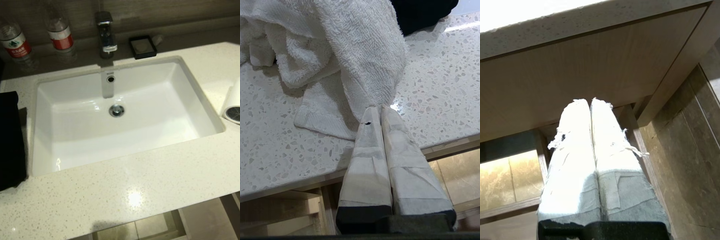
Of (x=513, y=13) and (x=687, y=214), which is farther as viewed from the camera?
(x=687, y=214)

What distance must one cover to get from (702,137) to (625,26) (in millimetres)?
351

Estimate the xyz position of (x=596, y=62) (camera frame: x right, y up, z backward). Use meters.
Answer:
(-0.006, 0.083, -0.346)

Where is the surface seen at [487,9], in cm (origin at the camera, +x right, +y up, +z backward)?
(-10.1, 9.9, -20.2)

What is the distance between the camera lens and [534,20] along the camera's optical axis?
20.6cm

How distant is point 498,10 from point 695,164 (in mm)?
556

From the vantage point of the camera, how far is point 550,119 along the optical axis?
514mm

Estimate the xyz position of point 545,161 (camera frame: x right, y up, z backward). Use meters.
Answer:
(-0.143, -0.108, -0.604)

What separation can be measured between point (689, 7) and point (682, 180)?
523mm

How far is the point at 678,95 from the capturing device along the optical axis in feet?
1.954

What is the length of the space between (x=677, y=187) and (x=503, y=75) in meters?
0.643

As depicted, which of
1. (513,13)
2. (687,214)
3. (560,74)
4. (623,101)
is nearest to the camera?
(513,13)

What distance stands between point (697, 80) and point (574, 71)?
0.920ft

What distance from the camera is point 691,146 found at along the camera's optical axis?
60.5cm

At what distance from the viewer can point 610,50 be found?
327 mm

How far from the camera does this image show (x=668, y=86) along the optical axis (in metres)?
0.541

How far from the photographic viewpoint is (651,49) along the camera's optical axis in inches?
14.29

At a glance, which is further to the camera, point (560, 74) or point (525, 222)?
point (525, 222)

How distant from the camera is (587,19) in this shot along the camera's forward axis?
0.228m

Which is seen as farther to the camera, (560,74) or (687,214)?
(687,214)

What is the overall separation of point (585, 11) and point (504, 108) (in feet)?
0.804

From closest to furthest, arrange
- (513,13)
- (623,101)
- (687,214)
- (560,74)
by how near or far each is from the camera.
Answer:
(513,13) → (560,74) → (623,101) → (687,214)

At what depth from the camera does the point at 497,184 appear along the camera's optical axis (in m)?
0.914
